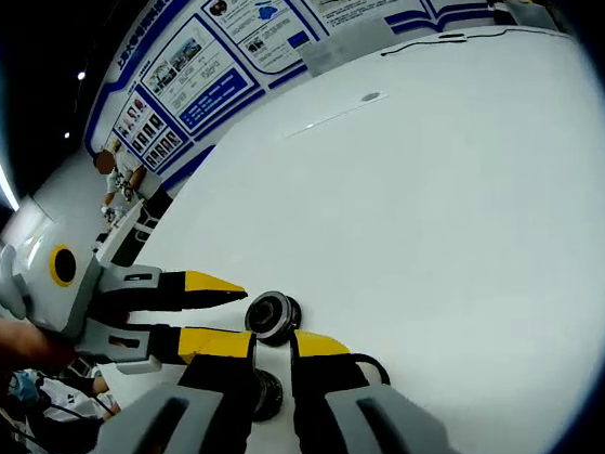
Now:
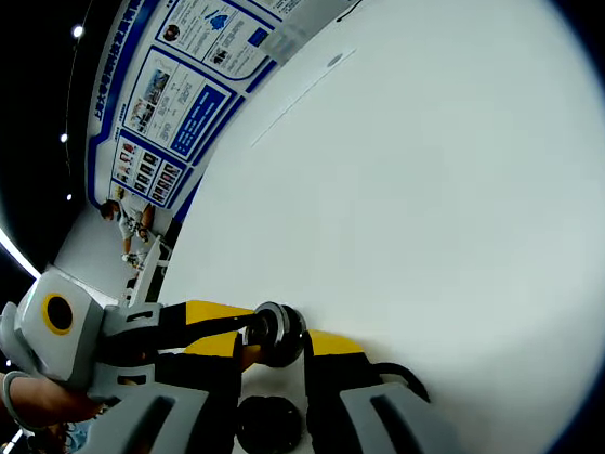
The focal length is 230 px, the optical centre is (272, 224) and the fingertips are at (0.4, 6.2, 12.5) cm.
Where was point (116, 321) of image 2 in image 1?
[113, 278]
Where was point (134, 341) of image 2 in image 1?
[129, 300]
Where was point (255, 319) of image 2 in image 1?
[260, 303]
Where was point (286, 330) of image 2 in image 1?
[288, 318]
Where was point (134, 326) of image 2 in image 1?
[132, 286]
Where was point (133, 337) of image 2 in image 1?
[129, 296]
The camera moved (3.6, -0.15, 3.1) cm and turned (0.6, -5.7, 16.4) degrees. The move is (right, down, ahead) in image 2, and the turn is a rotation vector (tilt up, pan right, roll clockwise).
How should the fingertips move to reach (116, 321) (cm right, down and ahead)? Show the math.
In image 1: (113, 278)
Lens distortion: too large to triangulate
Depth ≈ 13.7 cm
Right of the camera ≈ -12.1 cm
Down from the camera ≈ 7.5 cm
From the fingertips = (right, down, depth) - fingertips = (-12.1, 7.5, 13.7) - (0.4, 6.2, 12.5) = (-12.5, 1.3, 1.2) cm
Between the fingers? no
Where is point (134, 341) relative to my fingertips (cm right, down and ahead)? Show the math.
In image 1: (129, 300)
Lens distortion: too large to triangulate
Depth ≈ 13.4 cm
Right of the camera ≈ -10.4 cm
Down from the camera ≈ 8.8 cm
From the fingertips = (right, down, depth) - fingertips = (-10.4, 8.8, 13.4) - (0.4, 6.2, 12.5) = (-10.8, 2.6, 0.9) cm
Between the fingers? no
